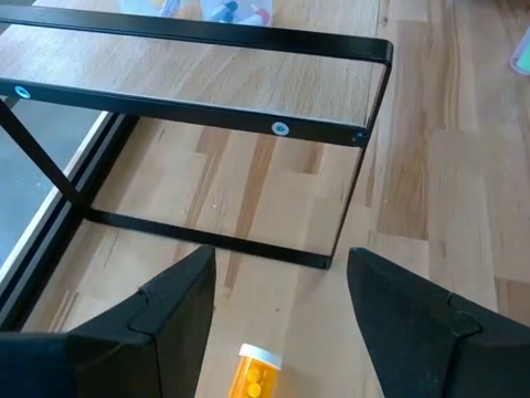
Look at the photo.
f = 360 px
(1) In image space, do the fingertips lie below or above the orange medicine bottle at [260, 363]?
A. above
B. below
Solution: A. above
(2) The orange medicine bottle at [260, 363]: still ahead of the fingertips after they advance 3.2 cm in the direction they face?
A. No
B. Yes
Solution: B. Yes
